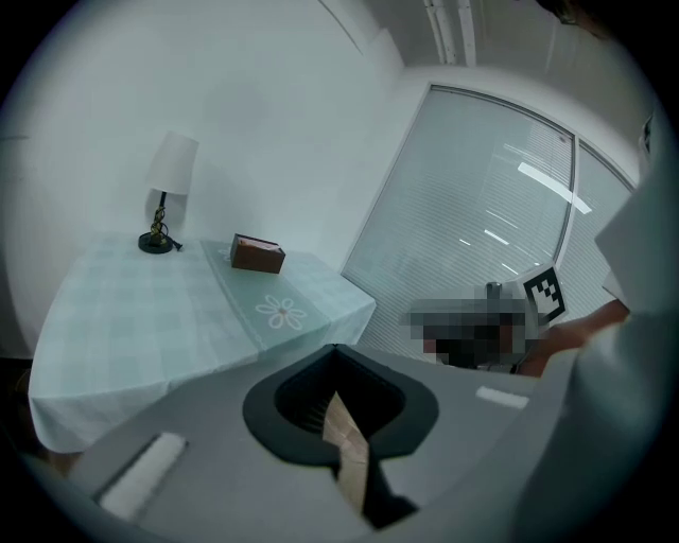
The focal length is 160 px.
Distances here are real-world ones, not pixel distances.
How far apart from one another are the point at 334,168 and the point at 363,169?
0.199 meters

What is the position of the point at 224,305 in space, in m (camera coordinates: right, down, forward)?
(-0.300, 0.092, 0.362)

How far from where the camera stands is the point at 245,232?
737 mm

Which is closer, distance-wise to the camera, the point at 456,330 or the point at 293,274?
the point at 456,330

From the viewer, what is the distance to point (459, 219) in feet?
2.375

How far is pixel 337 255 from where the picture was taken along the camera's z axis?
1092 mm

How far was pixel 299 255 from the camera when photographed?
3.394ft

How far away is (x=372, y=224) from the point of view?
0.970m

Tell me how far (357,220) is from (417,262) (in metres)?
0.464

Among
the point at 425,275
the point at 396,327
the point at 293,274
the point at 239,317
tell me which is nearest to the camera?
the point at 239,317

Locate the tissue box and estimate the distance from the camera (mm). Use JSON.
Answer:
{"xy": [258, 254], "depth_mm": 568}

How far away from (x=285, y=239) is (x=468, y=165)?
118.9cm

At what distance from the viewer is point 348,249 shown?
1.051m

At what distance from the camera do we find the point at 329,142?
815 mm

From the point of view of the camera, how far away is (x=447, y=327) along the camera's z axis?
15.4 cm

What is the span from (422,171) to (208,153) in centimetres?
108.5

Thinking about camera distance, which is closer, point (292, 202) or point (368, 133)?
point (292, 202)

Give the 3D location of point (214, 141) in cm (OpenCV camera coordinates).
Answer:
(-47.4, -49.5, 41.6)
